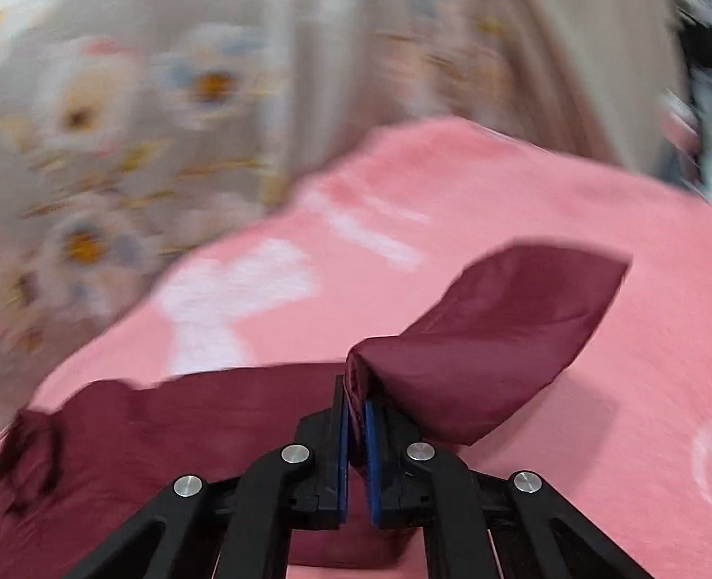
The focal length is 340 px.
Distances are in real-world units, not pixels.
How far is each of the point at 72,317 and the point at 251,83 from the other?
1.573 ft

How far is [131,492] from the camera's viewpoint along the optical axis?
20.2cm

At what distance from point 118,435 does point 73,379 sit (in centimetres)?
24.6

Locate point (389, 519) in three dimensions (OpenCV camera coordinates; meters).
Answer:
(0.007, 0.049, 0.062)

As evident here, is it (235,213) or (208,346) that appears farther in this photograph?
(235,213)

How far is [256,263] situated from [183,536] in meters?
0.422

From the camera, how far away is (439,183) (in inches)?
16.86

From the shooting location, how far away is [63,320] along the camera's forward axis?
0.424m

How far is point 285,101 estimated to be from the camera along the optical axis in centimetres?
47.6

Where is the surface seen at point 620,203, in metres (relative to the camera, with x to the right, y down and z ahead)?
(0.262, -0.088, 0.261)

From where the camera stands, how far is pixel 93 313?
0.461 m

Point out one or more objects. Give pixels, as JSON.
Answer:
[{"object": "pink blanket", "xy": [687, 372]}]

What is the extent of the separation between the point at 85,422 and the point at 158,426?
13.0 cm

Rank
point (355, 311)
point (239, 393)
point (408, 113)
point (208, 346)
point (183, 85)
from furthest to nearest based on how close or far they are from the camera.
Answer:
point (408, 113)
point (183, 85)
point (208, 346)
point (355, 311)
point (239, 393)

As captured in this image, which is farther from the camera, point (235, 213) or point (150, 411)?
point (235, 213)

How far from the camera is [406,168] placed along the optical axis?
1.624ft

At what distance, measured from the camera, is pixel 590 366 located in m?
0.170

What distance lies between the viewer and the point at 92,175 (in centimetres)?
37.0
